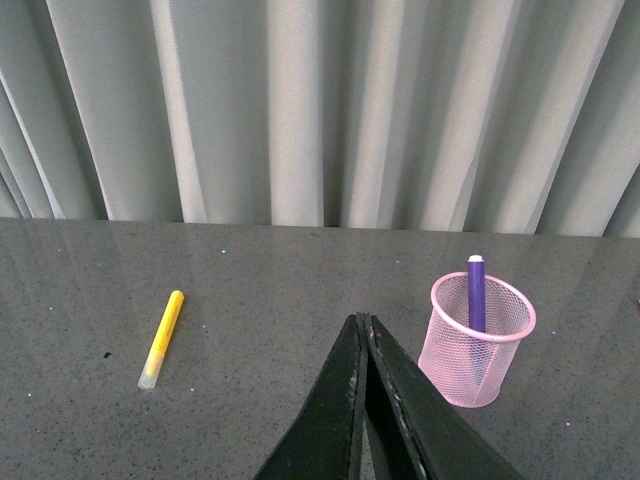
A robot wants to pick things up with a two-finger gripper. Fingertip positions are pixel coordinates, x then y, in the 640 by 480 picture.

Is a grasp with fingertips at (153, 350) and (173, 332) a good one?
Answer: No

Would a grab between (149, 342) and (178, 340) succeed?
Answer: Yes

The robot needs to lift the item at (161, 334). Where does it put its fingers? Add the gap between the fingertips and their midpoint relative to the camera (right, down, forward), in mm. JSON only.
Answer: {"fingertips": [[149, 336], [181, 336]], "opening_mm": 34, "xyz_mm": [-167, 98, 430]}

